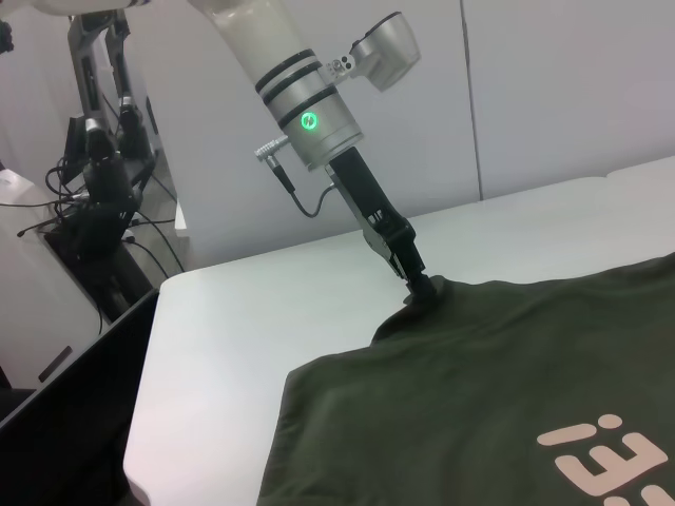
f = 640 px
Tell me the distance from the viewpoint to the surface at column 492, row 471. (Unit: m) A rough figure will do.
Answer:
About 0.37 m.
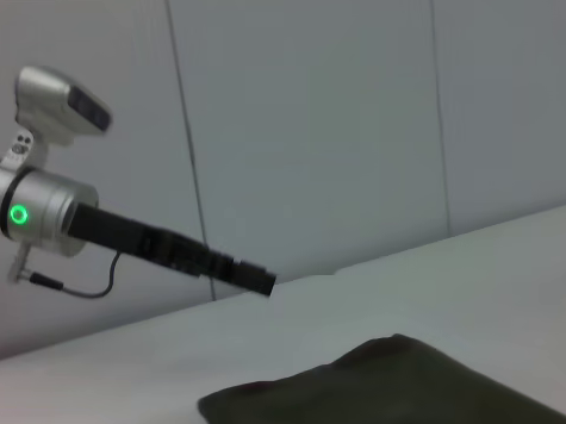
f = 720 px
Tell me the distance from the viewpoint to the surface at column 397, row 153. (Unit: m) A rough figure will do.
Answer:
About 1.03 m.
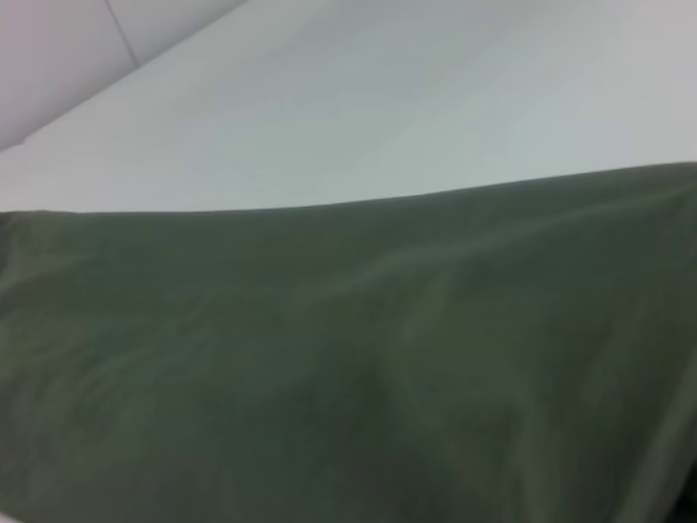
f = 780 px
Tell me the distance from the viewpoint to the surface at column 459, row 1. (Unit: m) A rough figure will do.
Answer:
About 0.80 m.
